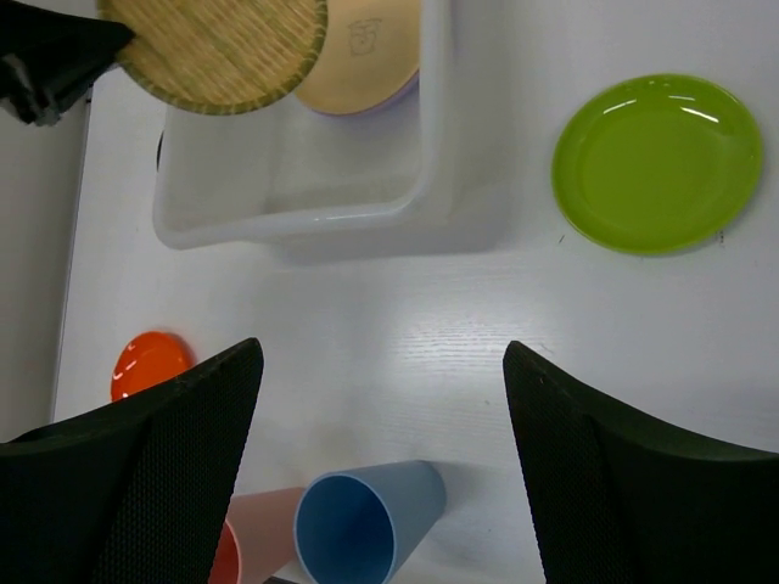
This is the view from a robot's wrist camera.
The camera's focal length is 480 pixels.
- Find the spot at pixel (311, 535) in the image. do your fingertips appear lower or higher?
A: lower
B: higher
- B
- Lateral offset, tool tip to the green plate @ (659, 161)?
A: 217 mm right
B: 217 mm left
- A
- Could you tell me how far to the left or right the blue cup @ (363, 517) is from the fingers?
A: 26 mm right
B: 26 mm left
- B
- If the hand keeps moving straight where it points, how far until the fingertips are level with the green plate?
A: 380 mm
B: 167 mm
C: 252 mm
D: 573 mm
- C
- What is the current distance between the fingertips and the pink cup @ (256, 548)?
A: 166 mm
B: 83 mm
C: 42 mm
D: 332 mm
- D
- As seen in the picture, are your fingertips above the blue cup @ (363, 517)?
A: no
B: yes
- B
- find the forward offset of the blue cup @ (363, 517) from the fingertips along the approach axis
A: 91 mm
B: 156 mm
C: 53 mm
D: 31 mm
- D
